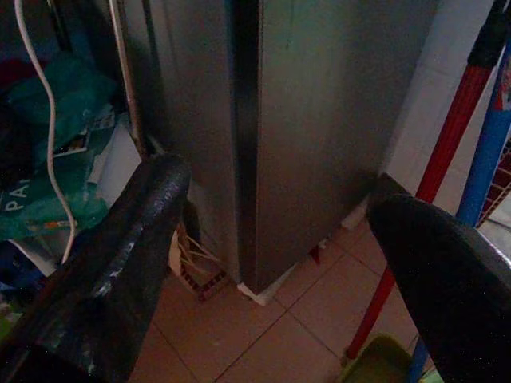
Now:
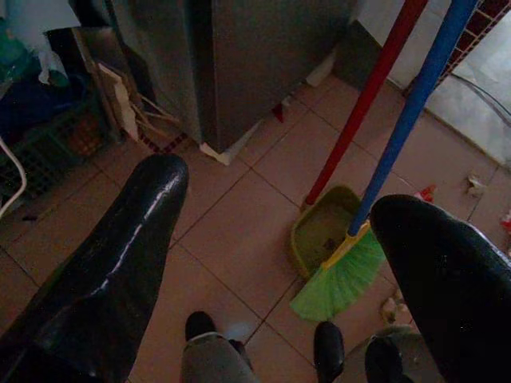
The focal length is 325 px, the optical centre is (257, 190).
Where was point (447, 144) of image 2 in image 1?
hidden
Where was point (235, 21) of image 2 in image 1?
[276, 181]
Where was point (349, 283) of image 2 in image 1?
out of view
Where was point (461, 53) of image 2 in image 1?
[491, 203]
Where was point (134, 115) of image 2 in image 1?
[180, 253]
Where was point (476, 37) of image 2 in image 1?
[503, 189]
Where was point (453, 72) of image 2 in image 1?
[490, 217]
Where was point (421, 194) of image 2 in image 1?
hidden
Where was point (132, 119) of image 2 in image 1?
[178, 257]
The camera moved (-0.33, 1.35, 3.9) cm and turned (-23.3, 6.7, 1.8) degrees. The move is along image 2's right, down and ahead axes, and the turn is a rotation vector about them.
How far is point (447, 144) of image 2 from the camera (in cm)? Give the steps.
In image 1: hidden, so can't triangulate
Depth ≈ 103.2 cm
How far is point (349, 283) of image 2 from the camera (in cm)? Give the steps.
In image 1: out of view, so can't triangulate
Depth ≈ 80.1 cm
